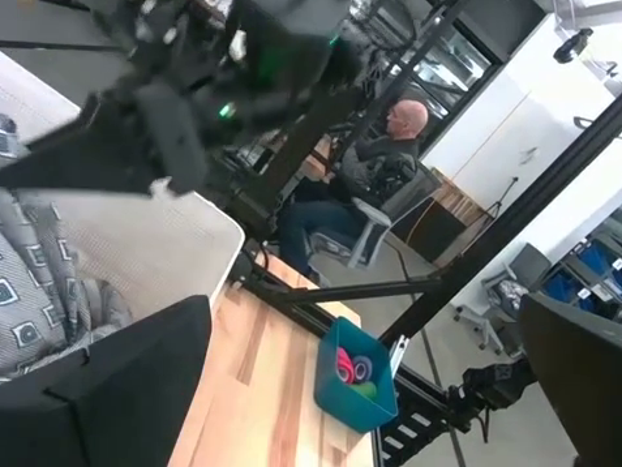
Depth of the spot at pixel (94, 78) from the viewer? Tell me briefly.
Looks like 3.205 m.
How much distance lies between the spot at pixel (193, 94) and the spot at pixel (271, 227), point to point? Tell me briefly.
Approximately 0.464 m.
Compare the spot at pixel (33, 106) with the spot at pixel (193, 94): which one is closer to the camera? Answer in a sentence.
The spot at pixel (193, 94) is closest.
please estimate depth for the spot at pixel (455, 231)
Answer in a sentence.
I'd say 4.504 m.
Tell which is farther away: the spot at pixel (459, 213) or the spot at pixel (297, 63). Answer in a sentence.
It's the spot at pixel (459, 213).
Determine the distance from the spot at pixel (455, 231) to the spot at pixel (94, 78). Tell me briefly.
About 3.612 m apart.
